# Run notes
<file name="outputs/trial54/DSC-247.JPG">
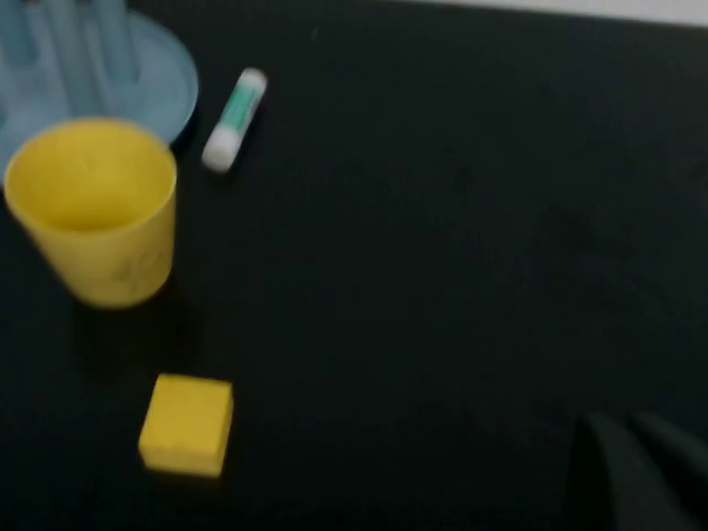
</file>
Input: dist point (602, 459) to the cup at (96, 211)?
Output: Around 0.350 meters
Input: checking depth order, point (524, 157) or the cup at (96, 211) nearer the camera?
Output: The cup at (96, 211)
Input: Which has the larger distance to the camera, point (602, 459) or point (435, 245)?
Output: Point (435, 245)
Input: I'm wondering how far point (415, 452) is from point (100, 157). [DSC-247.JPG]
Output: Around 0.233 meters
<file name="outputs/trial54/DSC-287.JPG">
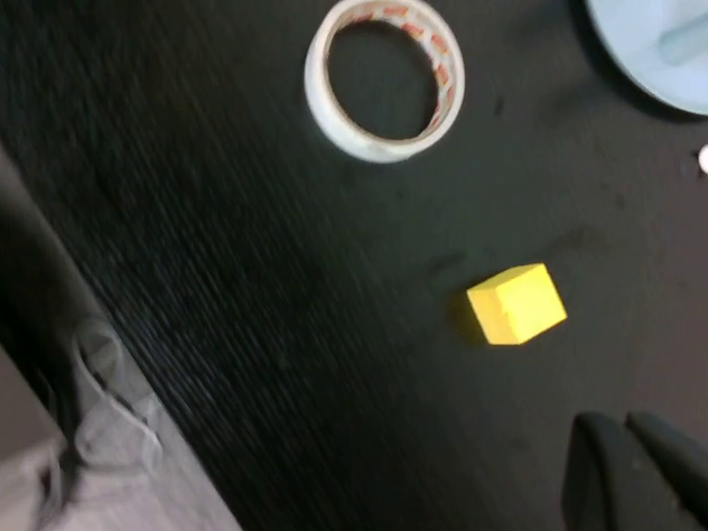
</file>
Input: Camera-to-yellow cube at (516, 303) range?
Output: Around 0.385 meters
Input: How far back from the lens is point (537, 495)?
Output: Around 0.421 meters
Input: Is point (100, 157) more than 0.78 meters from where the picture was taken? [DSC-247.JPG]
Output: No
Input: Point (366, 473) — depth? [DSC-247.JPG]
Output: Around 0.346 meters
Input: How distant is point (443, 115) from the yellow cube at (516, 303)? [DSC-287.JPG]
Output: Around 0.118 meters
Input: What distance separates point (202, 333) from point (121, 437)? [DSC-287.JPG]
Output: Around 0.595 meters
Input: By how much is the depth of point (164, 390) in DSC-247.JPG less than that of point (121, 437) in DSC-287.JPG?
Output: 0.553 meters
